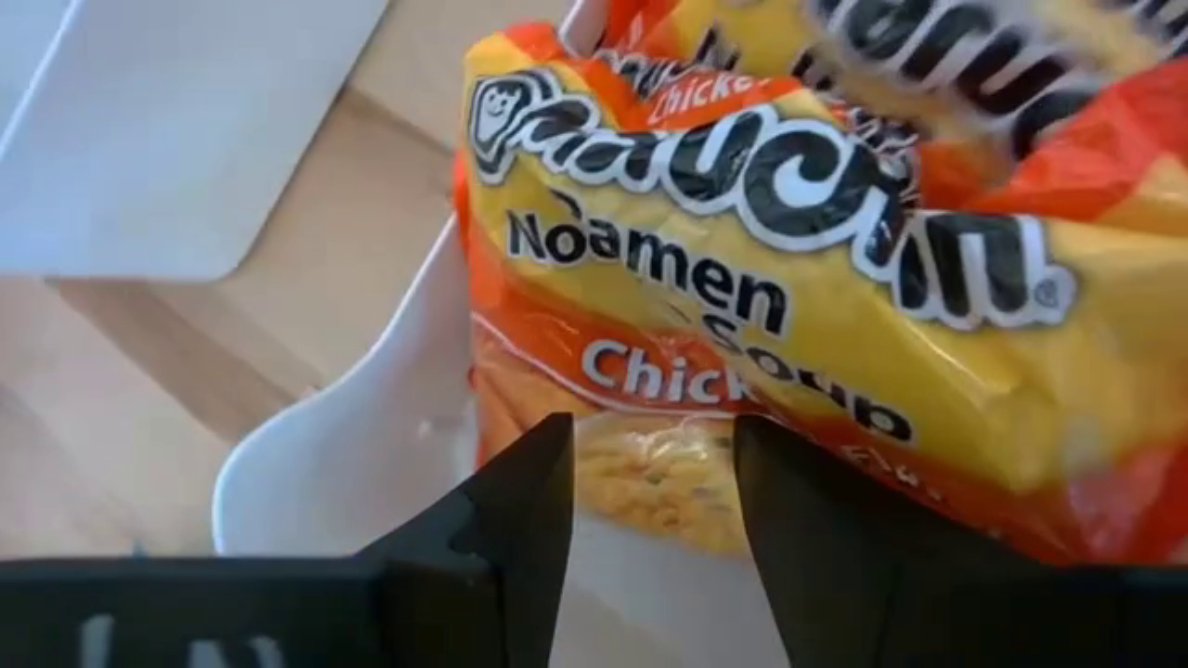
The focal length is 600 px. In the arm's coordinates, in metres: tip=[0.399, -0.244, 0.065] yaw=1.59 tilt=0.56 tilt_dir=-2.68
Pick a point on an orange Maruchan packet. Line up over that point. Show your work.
Orange Maruchan packet: pixel (745, 353)
Going straight down, the gripper lands at: (657, 439)
Error right in the image ≈ 0.016 m
Error up in the image ≈ 0.013 m
Image right, in the arm's axes = (cos(yaw), sin(yaw)) = (cos(1.59), sin(1.59)) = (-0.019, 1.000)
Image up, in the arm's axes = (-sin(yaw), cos(yaw)) = (-1.000, -0.019)
Move = error right × image right + error up × image up = 0.016 × (-0.019, 1.000) + 0.013 × (-1.000, -0.019) = (-0.013, 0.016) m
Target = tip + move = (0.399, -0.244) + (-0.013, 0.016) = (0.386, -0.228) m
Length of the move = √((-0.013)² + 0.016²) = 0.021 m
Already lined up (within 0.02 m)? 0.021 ≥ 0.02, so no
